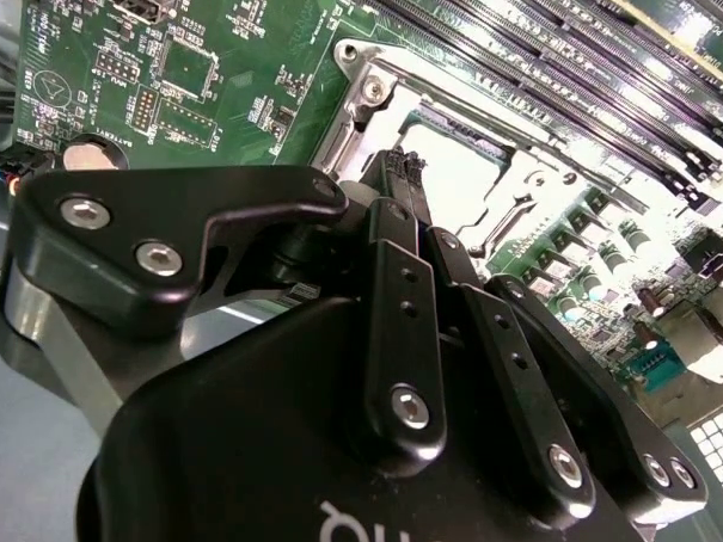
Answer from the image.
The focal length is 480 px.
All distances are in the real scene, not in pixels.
the point at (494, 208) to the point at (79, 340) dist: 5.9 in.
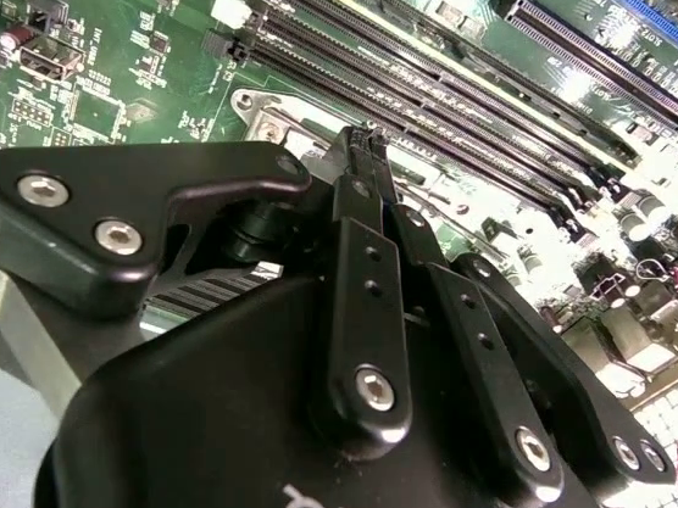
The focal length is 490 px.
the point at (563, 489) to the point at (516, 467) dist: 0.7 in.
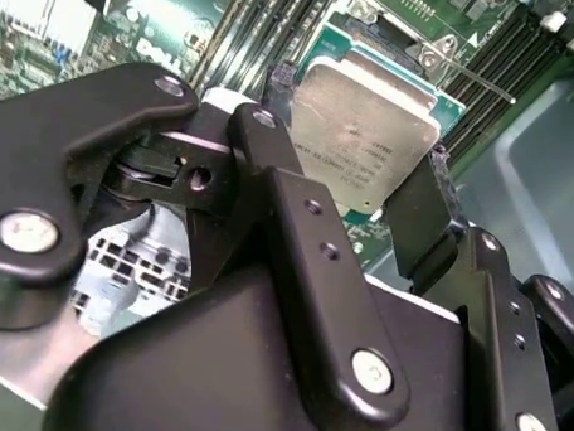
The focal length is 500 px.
the point at (442, 367) to the point at (33, 197) dist: 2.7 in.
